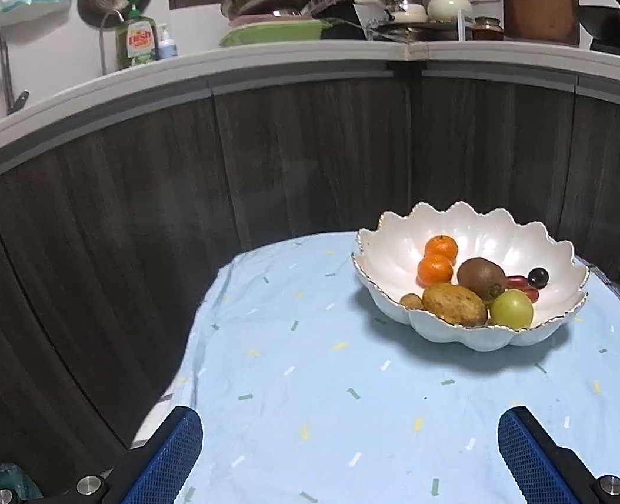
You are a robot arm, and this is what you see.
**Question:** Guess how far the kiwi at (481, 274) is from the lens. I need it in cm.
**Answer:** 36.7

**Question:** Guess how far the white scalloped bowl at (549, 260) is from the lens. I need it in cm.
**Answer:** 39.6

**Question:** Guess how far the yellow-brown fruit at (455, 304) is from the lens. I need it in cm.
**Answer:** 34.8

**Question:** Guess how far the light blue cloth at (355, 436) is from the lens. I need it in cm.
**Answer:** 26.5

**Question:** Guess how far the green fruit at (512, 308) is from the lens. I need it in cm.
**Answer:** 31.7

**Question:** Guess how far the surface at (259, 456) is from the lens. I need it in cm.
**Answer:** 25.6

